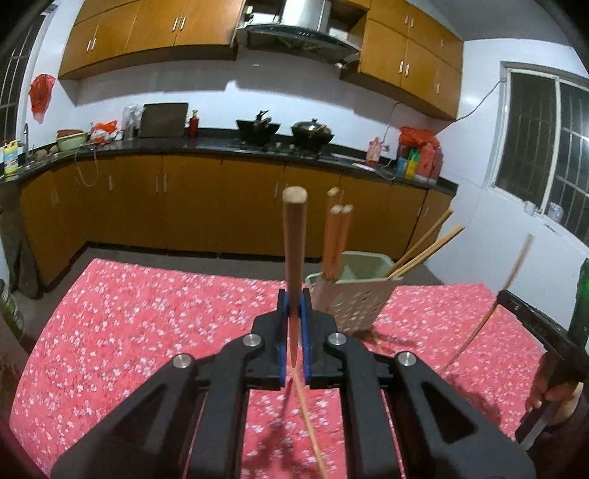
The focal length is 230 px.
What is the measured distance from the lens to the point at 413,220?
64.91 inches

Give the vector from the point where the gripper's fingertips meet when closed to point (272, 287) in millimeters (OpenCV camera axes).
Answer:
(-41, 58, 303)

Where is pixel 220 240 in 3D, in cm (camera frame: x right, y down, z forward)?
(-47.7, 0.0, 143.0)

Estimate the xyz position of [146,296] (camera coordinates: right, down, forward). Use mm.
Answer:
(-264, 100, 336)

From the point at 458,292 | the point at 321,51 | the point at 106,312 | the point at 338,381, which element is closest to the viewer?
the point at 338,381

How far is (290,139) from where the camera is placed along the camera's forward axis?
1696 mm

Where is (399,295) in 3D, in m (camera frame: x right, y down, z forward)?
(0.253, 0.131, 0.486)

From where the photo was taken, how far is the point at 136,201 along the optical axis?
45.98 inches

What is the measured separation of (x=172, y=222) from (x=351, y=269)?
4.269ft

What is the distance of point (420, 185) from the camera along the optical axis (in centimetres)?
151.4

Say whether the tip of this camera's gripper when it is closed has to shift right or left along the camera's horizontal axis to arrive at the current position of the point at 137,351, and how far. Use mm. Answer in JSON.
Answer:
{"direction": "left", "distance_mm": 224}

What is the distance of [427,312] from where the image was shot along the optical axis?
0.443 meters

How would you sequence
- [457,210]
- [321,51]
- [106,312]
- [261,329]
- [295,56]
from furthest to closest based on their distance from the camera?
1. [457,210]
2. [295,56]
3. [321,51]
4. [106,312]
5. [261,329]

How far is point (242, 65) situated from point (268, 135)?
2.343ft

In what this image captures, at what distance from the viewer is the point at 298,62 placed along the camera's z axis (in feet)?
4.593

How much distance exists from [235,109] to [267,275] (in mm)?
1279

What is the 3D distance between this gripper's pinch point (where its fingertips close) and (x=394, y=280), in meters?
0.212

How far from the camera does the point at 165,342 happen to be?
271mm

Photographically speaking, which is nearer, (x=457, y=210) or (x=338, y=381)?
(x=338, y=381)

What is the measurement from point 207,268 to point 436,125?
242.9 cm

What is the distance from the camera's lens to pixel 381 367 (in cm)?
6.4

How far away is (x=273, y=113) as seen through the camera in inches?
62.33

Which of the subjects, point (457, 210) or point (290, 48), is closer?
point (290, 48)

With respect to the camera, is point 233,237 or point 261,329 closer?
point 261,329

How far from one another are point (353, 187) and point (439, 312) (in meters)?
1.105

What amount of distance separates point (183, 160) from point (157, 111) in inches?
28.65

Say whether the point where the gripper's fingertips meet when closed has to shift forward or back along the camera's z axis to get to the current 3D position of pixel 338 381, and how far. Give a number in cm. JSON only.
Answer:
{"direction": "back", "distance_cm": 7.0}
